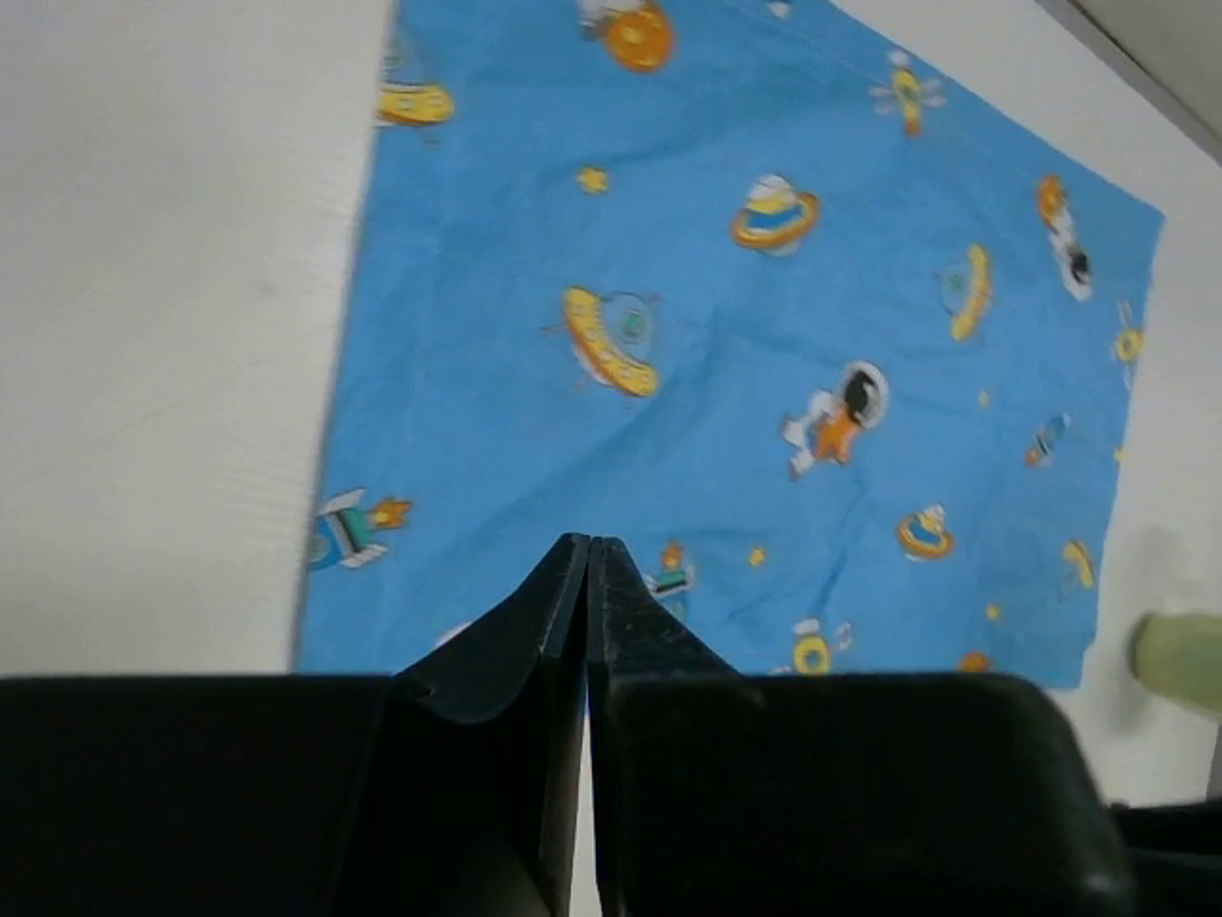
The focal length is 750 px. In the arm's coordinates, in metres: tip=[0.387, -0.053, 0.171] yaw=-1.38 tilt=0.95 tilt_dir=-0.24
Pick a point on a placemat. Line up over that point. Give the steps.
Placemat: at (766, 344)
Spot straight below the gripper: (398, 495)
Offset right in the image ≈ 0.176 m
Offset up in the image ≈ 0.064 m
Image right, in the arm's axes = (cos(yaw), sin(yaw)) = (cos(-1.38), sin(-1.38)) = (0.190, -0.982)
Image up, in the arm's axes = (-sin(yaw), cos(yaw)) = (0.982, 0.190)
Move = offset right × image right + offset up × image up = 0.176 × (0.190, -0.982) + 0.064 × (0.982, 0.190) = (0.096, -0.161) m
Target = tip + move = (0.387, -0.053) + (0.096, -0.161) = (0.483, -0.214) m
Length of the move = √(0.096² + (-0.161)²) = 0.187 m
Already lined up (within 0.02 m)? 0.187 ≥ 0.02, so no
